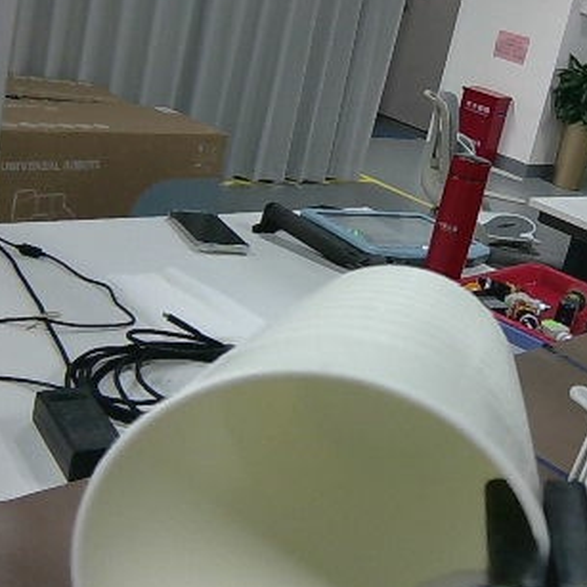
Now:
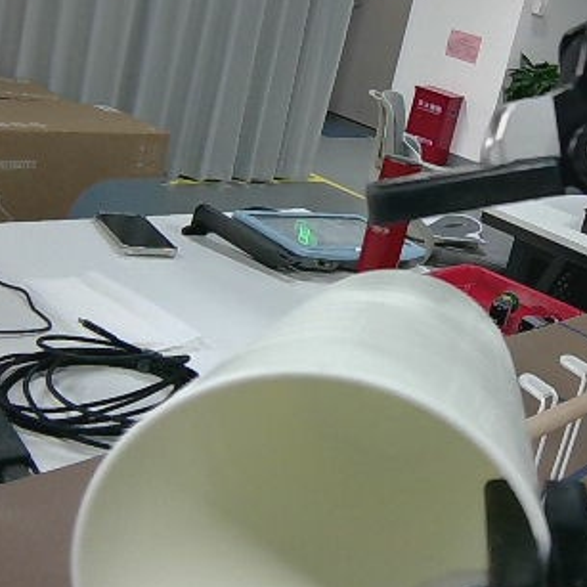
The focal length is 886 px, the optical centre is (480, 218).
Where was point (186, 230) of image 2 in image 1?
[256, 228]
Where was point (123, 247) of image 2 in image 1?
[198, 244]
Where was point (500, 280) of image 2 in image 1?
[564, 278]
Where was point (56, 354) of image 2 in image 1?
[143, 348]
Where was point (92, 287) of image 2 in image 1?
[172, 283]
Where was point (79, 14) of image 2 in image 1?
[138, 18]
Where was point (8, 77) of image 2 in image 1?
[71, 80]
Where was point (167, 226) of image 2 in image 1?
[238, 224]
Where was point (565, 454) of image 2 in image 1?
out of view
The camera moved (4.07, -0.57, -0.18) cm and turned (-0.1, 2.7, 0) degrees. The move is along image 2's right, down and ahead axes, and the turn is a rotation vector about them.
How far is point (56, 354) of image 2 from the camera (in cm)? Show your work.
Match in image 1: (143, 348)
Lens distortion: small
With the camera's turn undone = (143, 348) rotated by (0.1, -2.7, 0) degrees = (94, 349)
Disparity in x = 94 − 56 = 38 px
Pixels from centre = 94 − 480 = -386 px
Depth = (focal length × move right − pixels from centre × move ahead) / disparity = (886 × 4.07 − (-386) × (-0.18)) / 38 = (3606.02 − 69.48) / 38 = 3536.54 / 38 = 93.1 cm
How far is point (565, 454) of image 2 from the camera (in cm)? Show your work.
Match in image 1: out of view, so can't triangulate
Depth by eye ≈ 70.8 cm
